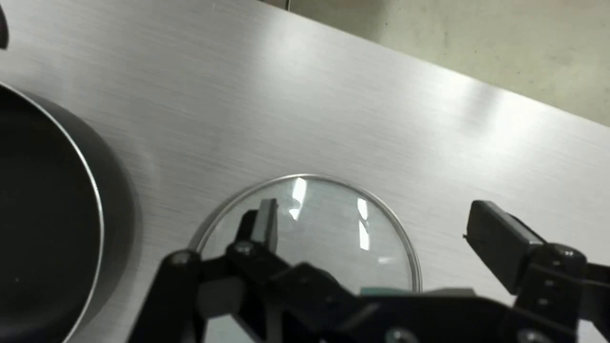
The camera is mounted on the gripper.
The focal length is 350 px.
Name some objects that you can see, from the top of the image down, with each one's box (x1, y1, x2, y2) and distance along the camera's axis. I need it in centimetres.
1. black cooking pot: [0, 82, 134, 343], 34.0 cm
2. glass pot lid: [190, 174, 422, 343], 38.3 cm

